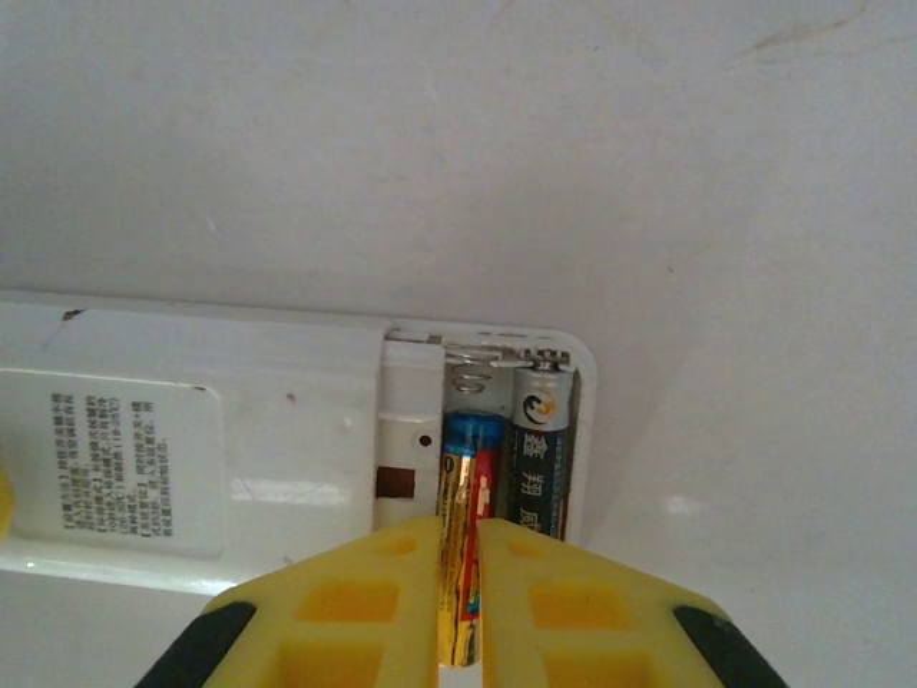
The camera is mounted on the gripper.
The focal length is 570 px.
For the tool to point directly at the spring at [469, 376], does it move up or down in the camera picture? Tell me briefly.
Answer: Up.
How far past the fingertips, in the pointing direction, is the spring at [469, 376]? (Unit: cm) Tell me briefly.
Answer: Still 1.1 cm.
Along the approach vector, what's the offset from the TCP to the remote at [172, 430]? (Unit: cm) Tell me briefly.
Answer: Something like 0.7 cm.
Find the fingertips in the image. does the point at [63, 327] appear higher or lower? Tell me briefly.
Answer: In the image, the point at [63, 327] appears higher than the fingertips.
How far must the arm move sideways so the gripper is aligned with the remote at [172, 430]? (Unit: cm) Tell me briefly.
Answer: About 4.8 cm to the left.
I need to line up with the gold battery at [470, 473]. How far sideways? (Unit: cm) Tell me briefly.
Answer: About 0.1 cm to the right.
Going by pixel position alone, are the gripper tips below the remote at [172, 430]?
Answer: Yes.
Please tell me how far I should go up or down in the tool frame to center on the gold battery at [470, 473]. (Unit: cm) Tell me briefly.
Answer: A correction of 1.2 cm up.
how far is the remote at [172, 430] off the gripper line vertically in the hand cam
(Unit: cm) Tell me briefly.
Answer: 1.8 cm up in the wrist view.
